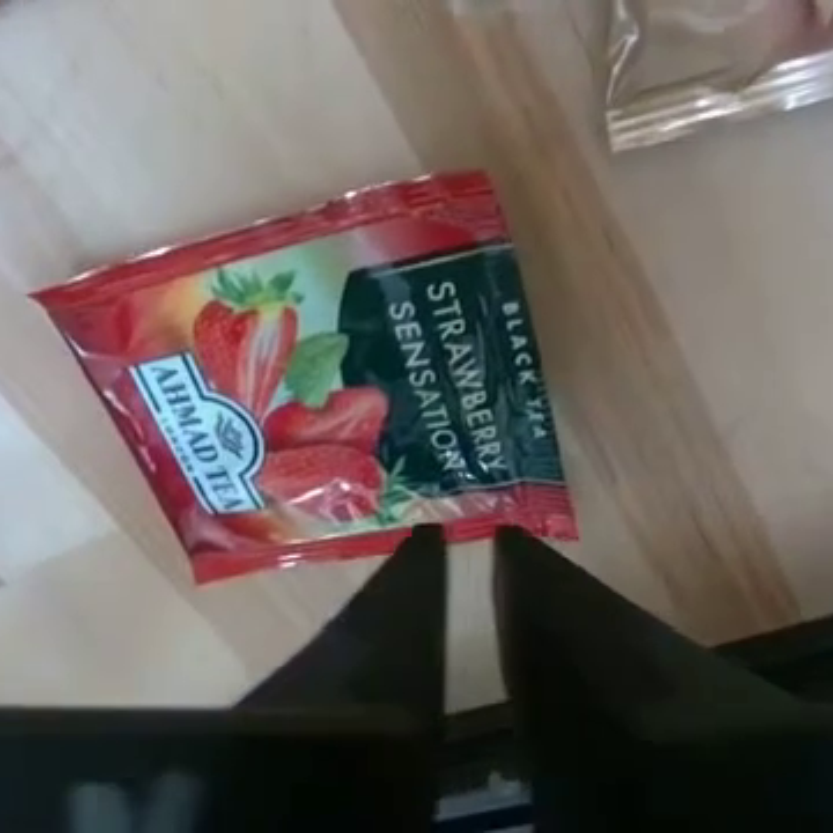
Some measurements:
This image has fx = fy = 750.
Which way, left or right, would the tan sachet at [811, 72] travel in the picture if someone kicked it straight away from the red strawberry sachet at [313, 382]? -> right
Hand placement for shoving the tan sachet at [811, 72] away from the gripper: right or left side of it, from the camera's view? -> left
